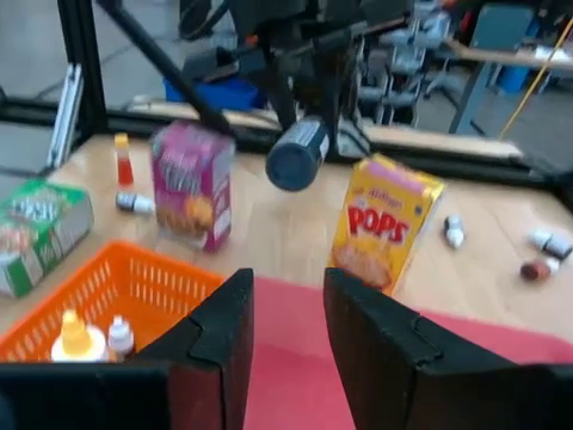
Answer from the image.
left or right: which way does the white cap at pixel (538, 237) go to reach the pink-purple Raisin Bran carton at pixel (193, 153)?
A. left B. right
Answer: A
What should the robot do to move the white cap at pixel (538, 237) to where the bottle at pixel (79, 346) is? Give the distances along the camera's left/right, up/down and forward/back.
A. right: 0.440 m, up: 0.043 m, back: 0.269 m B. left: 0.440 m, down: 0.043 m, back: 0.269 m C. left: 0.440 m, up: 0.043 m, back: 0.269 m D. right: 0.440 m, down: 0.043 m, back: 0.269 m
Answer: B
Is the pink-purple Raisin Bran carton at pixel (193, 153) narrow enough to fit between gripper fingers opened all the way to 0.06 m?
A. No B. Yes
Answer: A
Which is it for the bottle to reach the pink-purple Raisin Bran carton at pixel (193, 153): farther from the camera, or closer to it?
A. closer B. farther
Answer: B
Which way in the image, up or down, should the robot move the white cap at pixel (538, 237) to put it at the pink-purple Raisin Bran carton at pixel (193, 153)?
A. down B. up
Answer: B
